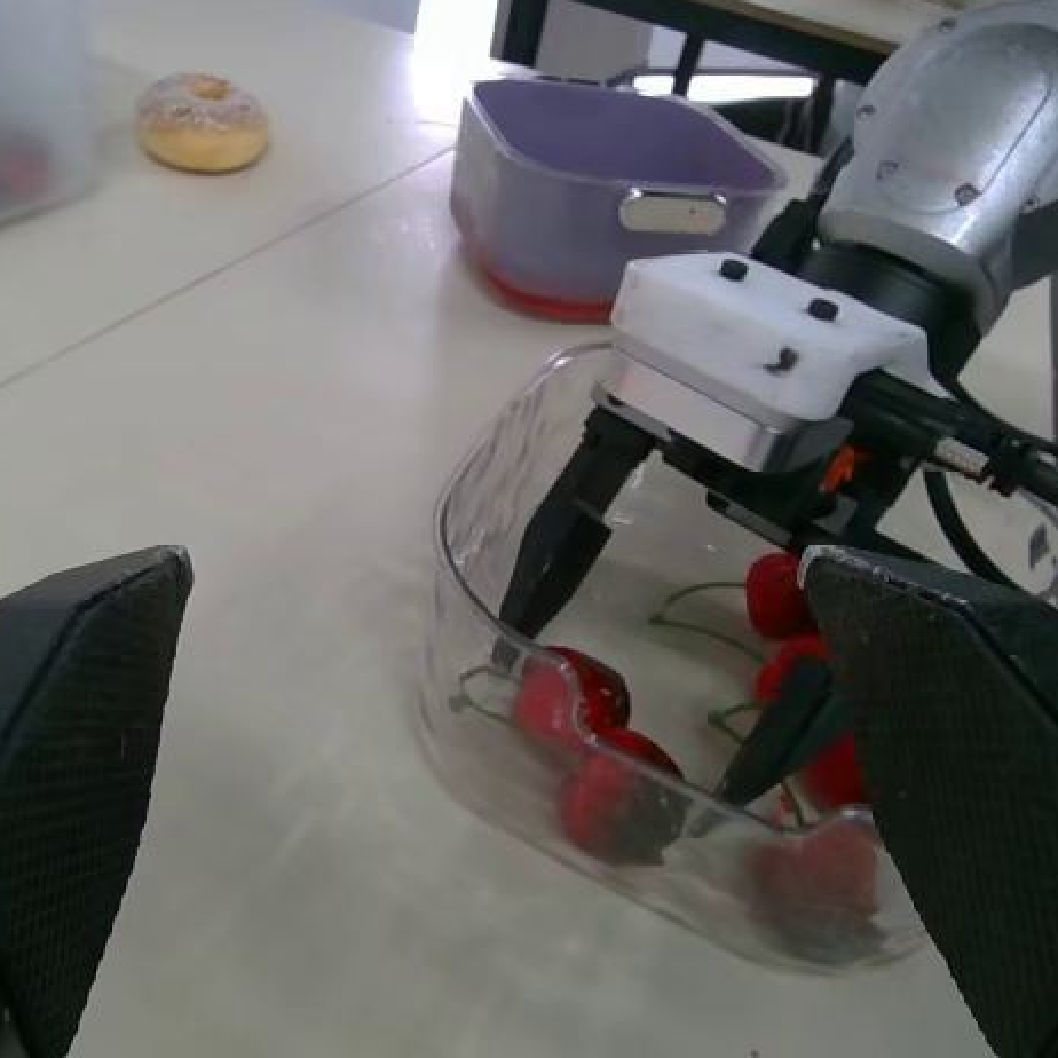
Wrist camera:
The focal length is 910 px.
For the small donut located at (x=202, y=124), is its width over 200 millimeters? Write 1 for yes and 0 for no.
0
